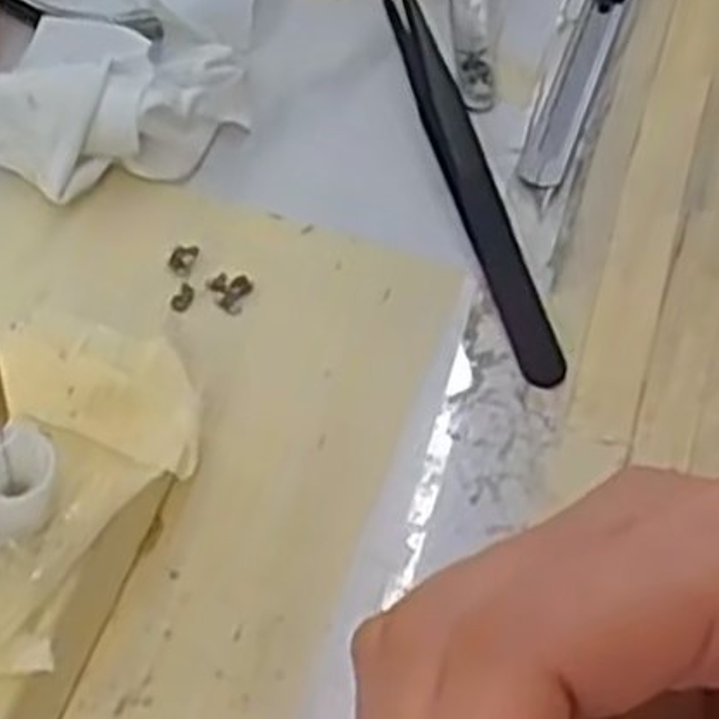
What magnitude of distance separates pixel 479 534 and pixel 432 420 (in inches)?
1.09

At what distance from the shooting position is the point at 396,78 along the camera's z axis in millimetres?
334

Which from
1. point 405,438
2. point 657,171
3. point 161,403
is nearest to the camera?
point 161,403

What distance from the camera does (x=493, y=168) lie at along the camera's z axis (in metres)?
0.320

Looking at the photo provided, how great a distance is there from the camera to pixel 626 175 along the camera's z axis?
1.048 feet

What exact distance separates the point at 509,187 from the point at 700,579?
0.154 metres

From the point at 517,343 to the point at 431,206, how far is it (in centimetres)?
4.5

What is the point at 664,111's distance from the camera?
0.334m

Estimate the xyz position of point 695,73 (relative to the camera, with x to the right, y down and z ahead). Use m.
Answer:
(0.089, -0.075, 0.340)

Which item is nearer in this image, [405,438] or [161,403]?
[161,403]

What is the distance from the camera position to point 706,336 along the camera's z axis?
30.1 cm

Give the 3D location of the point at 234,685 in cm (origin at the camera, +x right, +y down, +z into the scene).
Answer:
(-2.4, 6.1, 25.2)

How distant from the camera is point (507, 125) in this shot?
0.331m

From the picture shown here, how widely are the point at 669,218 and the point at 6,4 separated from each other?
17.8 centimetres

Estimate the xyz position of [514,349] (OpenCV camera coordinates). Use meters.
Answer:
(0.035, -0.002, 0.295)

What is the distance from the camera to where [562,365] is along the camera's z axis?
0.293 meters

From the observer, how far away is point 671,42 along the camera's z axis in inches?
13.52

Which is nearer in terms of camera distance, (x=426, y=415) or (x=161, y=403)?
(x=161, y=403)

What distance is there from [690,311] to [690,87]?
0.228ft

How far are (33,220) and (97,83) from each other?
0.035 m

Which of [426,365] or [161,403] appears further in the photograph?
[426,365]

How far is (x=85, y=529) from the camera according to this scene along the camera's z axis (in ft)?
0.755

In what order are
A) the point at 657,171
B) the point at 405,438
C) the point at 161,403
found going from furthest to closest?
the point at 657,171 > the point at 405,438 > the point at 161,403
